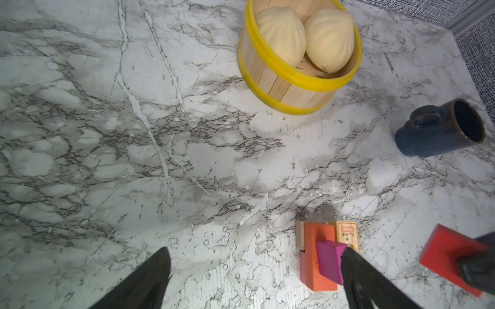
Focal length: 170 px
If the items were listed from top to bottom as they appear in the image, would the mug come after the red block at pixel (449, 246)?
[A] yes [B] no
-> B
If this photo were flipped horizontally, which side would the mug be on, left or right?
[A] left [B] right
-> A
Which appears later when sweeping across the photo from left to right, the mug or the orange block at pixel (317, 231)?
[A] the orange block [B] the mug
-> B
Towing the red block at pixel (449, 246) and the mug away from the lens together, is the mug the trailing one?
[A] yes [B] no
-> B
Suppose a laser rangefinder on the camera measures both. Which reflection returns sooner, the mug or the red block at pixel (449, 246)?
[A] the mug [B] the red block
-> B
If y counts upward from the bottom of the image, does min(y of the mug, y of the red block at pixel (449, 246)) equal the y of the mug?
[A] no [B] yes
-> A
